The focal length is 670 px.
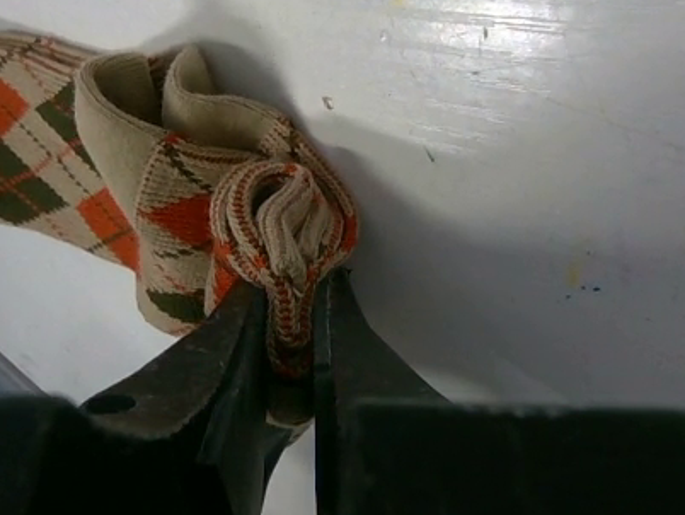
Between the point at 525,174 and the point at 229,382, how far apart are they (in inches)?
2.37

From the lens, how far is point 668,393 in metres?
0.12

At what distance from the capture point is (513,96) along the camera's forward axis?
0.346 ft

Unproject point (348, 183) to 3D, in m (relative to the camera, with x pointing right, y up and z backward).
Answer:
(0.001, 0.016, -0.143)

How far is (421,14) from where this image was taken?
0.11m

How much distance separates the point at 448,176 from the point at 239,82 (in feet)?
0.18

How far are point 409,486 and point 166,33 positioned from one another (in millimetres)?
148

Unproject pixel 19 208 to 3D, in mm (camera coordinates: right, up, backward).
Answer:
(-116, 17, -235)

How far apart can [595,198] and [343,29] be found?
0.05 metres

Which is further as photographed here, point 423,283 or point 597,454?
point 423,283

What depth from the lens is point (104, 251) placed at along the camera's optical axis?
0.22 meters

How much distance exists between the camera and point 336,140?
138 mm

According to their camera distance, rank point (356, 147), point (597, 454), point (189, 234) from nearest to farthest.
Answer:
point (597, 454) < point (356, 147) < point (189, 234)

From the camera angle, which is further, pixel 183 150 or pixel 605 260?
pixel 183 150

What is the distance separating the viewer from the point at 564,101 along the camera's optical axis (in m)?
0.10

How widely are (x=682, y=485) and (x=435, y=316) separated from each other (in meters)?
0.11

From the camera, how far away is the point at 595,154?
10.2 centimetres

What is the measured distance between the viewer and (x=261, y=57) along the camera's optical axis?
14.0 cm

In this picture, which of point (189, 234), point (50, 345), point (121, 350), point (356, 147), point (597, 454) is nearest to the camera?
point (597, 454)

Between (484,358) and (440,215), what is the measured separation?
0.112 feet

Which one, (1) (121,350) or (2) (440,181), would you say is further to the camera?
(1) (121,350)

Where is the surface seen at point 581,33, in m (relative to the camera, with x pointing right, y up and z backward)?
(0.034, 0.032, -0.093)

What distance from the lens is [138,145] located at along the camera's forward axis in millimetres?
146
